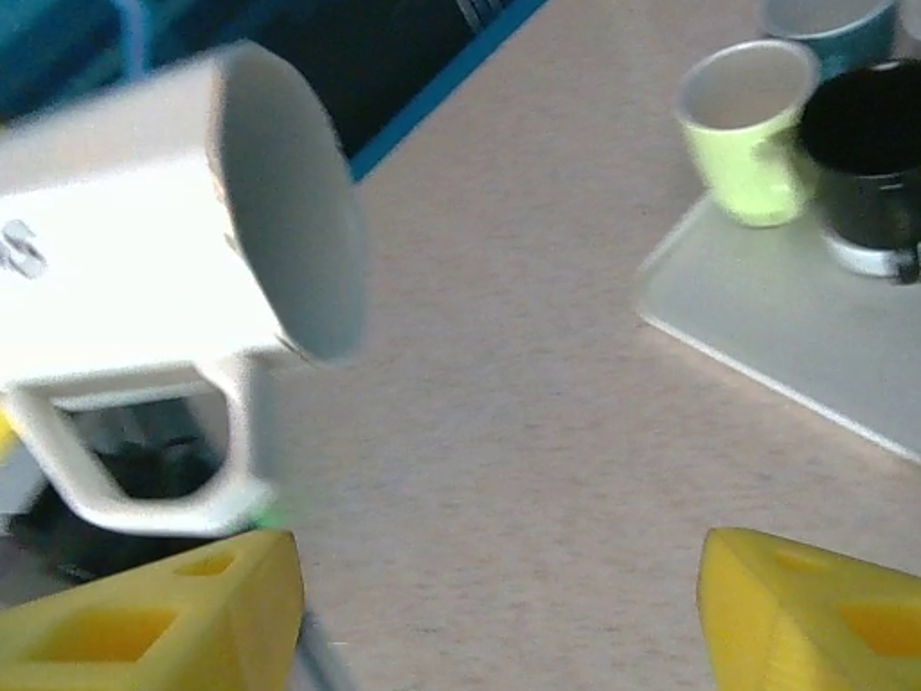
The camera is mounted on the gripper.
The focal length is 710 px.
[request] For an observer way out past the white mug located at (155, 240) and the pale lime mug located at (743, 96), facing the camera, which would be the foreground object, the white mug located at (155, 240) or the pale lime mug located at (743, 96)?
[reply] the pale lime mug
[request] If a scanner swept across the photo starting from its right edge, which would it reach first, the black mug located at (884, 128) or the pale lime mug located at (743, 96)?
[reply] the black mug
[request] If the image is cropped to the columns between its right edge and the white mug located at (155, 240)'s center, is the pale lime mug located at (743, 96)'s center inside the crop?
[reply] yes
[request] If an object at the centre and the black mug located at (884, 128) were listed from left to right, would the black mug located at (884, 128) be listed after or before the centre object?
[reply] after
